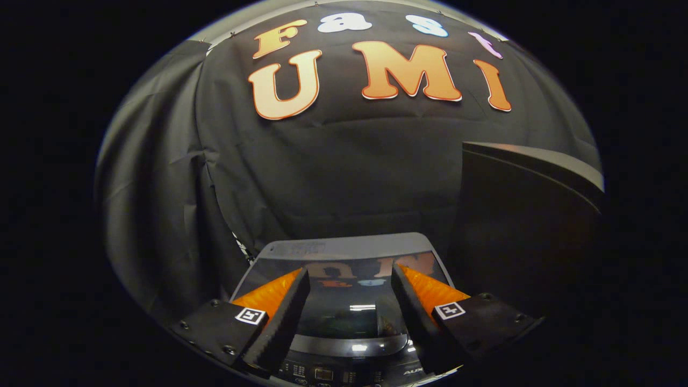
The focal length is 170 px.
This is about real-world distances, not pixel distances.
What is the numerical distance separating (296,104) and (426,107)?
0.460 meters

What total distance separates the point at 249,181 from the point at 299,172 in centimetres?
26.5

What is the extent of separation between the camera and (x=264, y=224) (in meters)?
0.760

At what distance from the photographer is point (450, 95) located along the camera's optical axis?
442mm

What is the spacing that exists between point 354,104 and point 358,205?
0.427m

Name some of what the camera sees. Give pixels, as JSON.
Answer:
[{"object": "small square marker tag", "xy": [250, 315]}, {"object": "washing machine lid", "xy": [349, 258]}, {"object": "tall dark panel", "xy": [515, 226]}]

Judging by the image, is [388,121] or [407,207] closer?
[388,121]

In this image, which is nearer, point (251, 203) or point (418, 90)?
point (418, 90)

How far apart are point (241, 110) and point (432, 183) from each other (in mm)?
853

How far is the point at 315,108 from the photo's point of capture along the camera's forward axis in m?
0.524

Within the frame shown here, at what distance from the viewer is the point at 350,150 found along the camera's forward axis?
57.9 cm

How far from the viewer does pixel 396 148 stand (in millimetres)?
557

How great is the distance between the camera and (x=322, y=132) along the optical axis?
561 millimetres

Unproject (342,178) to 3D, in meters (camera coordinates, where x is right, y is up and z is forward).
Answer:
(-0.023, 0.072, 0.625)

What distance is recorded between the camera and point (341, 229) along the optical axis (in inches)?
28.25

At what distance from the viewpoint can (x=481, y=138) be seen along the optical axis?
19.31 inches

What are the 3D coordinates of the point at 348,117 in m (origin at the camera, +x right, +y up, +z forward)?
(-0.003, 0.304, 0.529)

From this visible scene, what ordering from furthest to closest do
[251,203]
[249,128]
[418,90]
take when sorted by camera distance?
[251,203], [249,128], [418,90]
